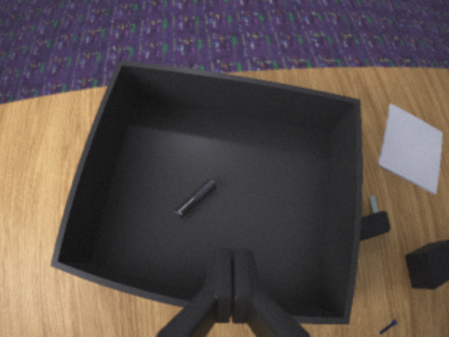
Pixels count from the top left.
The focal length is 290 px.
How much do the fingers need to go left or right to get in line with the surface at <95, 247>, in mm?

Looks like 125 millimetres to the left.

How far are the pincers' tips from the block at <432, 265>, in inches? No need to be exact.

About 8 inches straight-line.

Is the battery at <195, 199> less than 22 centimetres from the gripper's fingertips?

yes

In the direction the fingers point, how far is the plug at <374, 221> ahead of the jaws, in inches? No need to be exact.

Around 4 inches forward.

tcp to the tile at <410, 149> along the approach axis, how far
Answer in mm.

Estimated 160 millimetres.

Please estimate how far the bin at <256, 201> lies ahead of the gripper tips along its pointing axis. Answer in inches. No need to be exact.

Estimated 5 inches.

